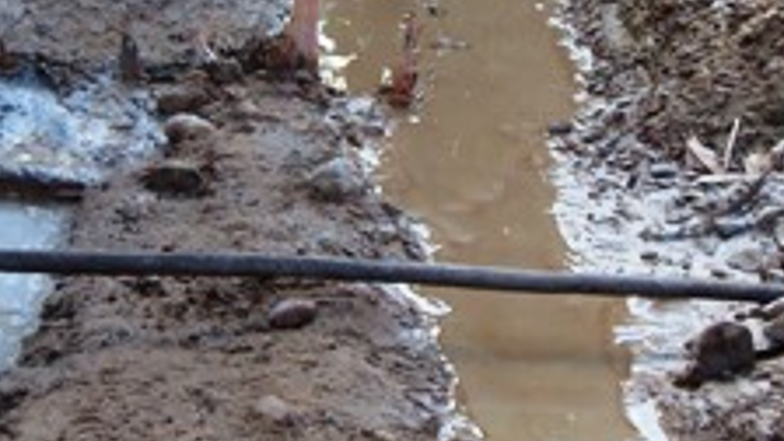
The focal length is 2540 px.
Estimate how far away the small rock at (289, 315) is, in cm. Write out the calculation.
Endpoints: (267, 314), (317, 312)
Actual span ≈ 8.3 cm
Span in pixels = √((317 - 267)² + (314 - 312)²) = 50 px
Depth = focal length × actual span / span in pixels = 2540 × 8.3 / 50 = 421.6 cm
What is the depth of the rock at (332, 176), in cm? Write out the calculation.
Endpoints: (304, 182), (367, 182)
Actual span ≈ 11.9 cm
Span in pixels = 367 - 304 = 63 px
Depth = focal length × actual span / span in pixels = 2540 × 11.9 / 63 = 479.8 cm
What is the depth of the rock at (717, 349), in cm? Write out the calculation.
Endpoints: (687, 353), (759, 353)
Actual span ≈ 11.9 cm
Span in pixels = 759 - 687 = 72 px
Depth = focal length × actual span / span in pixels = 2540 × 11.9 / 72 = 419.8 cm
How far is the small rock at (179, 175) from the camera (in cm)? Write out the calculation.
Endpoints: (140, 174), (210, 180)
Actual span ≈ 13.3 cm
Span in pixels = √((210 - 140)² + (180 - 174)²) = 70 px
Depth = focal length × actual span / span in pixels = 2540 × 13.3 / 70 = 482.6 cm
